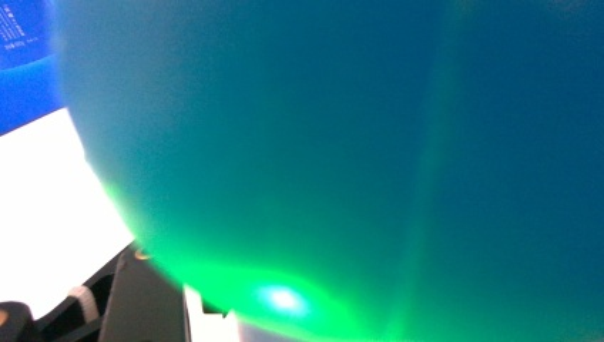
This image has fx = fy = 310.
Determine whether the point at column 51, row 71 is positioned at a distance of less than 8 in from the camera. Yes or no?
no

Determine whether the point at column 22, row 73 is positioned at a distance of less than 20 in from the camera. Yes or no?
yes

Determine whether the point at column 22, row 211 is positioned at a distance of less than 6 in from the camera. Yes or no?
no

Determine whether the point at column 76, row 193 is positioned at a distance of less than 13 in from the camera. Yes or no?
yes

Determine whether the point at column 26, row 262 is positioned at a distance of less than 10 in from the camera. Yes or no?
yes

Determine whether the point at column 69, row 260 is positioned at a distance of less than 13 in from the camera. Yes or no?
yes

